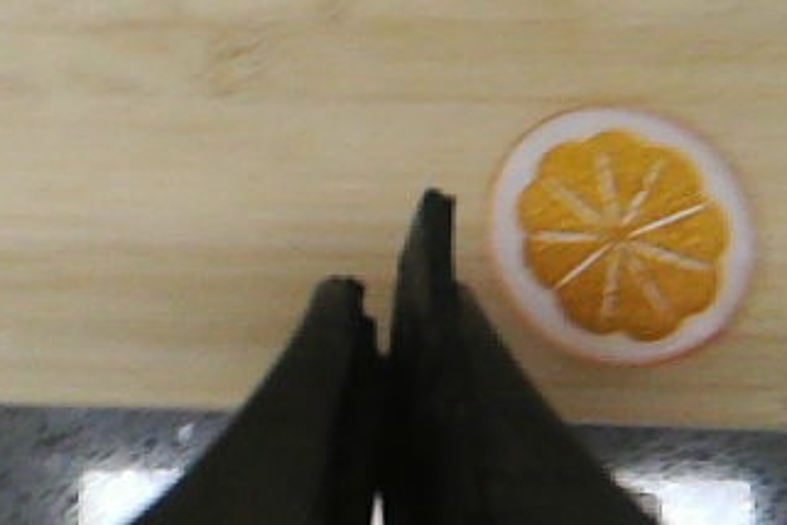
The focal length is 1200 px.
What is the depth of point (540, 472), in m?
0.085
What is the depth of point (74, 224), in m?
0.283
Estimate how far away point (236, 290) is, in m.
0.278
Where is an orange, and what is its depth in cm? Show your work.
Position in the image: (619, 214)
Opposite edges: (494, 235), (748, 235)
Size in pixels = 748 − 494 = 254 px
Actual size ≈ 5.7 cm
Distance from the camera = focal length × actual size ÷ size in pixels = 1200 × 5.7 ÷ 254 = 26.9 cm
